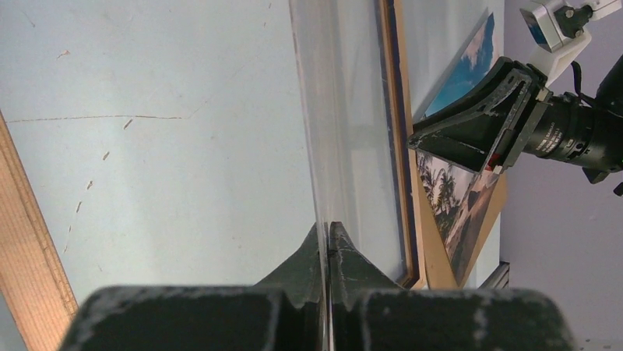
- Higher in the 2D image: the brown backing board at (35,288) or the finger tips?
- The finger tips
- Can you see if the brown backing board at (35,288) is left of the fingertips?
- Yes
